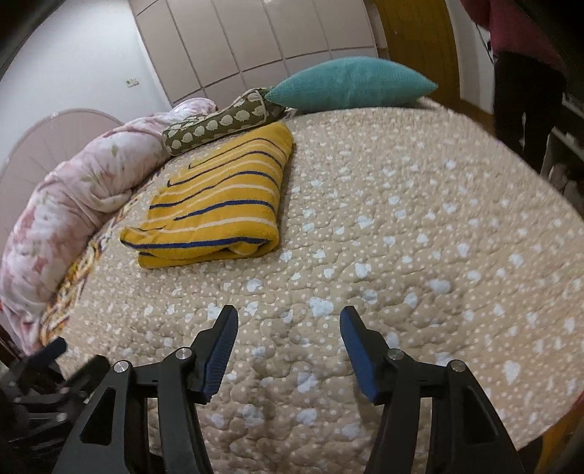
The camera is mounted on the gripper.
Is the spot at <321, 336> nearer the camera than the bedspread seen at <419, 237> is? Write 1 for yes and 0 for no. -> 1
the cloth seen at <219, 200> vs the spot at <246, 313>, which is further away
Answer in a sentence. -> Seen from the camera, of the cloth seen at <219, 200> and the spot at <246, 313> the further one is the cloth seen at <219, 200>.
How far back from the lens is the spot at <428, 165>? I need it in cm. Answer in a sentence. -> Measured from the camera, the spot at <428, 165> is 25.0 centimetres away.
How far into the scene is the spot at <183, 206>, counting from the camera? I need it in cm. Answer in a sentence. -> In this image, the depth of the spot at <183, 206> is roughly 26.5 centimetres.
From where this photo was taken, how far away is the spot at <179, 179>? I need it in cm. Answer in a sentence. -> The spot at <179, 179> is at a depth of 31.0 centimetres.
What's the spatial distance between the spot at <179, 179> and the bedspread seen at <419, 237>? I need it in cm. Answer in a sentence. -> The distance of the spot at <179, 179> from the bedspread seen at <419, 237> is about 33.5 centimetres.
